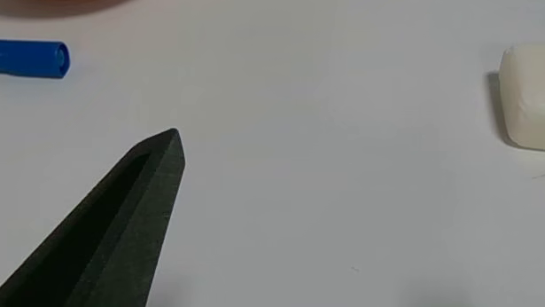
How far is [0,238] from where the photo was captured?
0.777 ft

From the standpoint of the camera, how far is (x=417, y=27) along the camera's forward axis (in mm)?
357

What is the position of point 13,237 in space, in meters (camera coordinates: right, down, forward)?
(-0.099, 0.033, 0.237)

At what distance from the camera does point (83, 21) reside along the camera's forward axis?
1.182ft

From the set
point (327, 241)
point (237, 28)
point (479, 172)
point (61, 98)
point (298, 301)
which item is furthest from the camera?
point (237, 28)

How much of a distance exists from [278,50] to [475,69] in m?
0.114

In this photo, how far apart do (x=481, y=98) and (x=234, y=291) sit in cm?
17.4

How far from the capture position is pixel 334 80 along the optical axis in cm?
31.4

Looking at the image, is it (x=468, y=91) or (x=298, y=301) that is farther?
(x=468, y=91)

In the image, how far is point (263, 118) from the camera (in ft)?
0.953

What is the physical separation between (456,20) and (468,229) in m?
0.179

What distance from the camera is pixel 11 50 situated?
30.9cm

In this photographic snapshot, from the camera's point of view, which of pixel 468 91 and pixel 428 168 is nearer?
pixel 428 168

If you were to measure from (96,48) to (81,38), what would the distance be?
0.015m

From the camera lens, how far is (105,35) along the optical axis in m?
0.348

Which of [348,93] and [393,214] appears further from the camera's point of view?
[348,93]

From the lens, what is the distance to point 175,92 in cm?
30.6

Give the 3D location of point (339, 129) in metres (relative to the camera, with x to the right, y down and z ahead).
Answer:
(0.034, -0.012, 0.283)

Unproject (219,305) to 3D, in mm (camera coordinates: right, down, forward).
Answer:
(-18, 55, 211)

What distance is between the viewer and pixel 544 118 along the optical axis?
0.253 meters

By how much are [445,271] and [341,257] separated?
0.135ft

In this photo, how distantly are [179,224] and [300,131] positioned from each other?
7.7 centimetres

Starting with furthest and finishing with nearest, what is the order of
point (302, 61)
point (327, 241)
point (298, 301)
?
point (302, 61)
point (327, 241)
point (298, 301)
